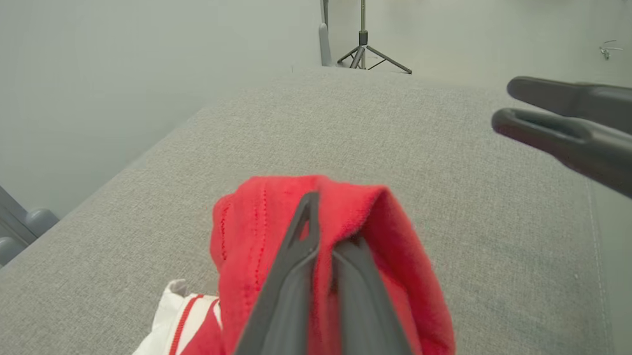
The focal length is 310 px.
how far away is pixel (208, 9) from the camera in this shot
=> 71.8 cm.
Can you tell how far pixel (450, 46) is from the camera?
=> 180.4 cm.
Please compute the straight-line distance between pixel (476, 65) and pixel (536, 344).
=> 175.0 cm.
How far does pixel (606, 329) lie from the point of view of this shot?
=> 20.1 cm.
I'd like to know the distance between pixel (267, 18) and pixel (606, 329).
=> 95.5 cm.
